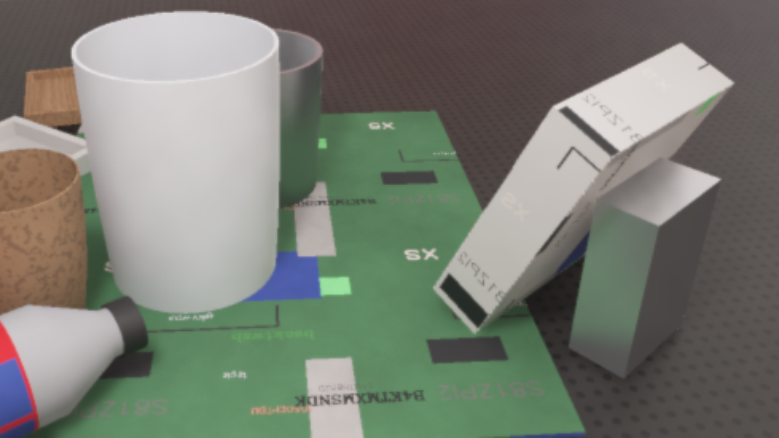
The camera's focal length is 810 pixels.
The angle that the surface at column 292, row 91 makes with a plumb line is 1°.
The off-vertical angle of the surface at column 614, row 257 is 0°.
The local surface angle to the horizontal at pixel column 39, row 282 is 84°.
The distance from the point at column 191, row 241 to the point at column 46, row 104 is 35.0cm.
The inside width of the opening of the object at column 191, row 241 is 11.3cm.
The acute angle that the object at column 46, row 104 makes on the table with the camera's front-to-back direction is 22°.
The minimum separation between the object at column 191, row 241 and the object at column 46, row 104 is 19.1cm.
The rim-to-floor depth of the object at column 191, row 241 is 15.0cm.
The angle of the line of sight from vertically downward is 58°.
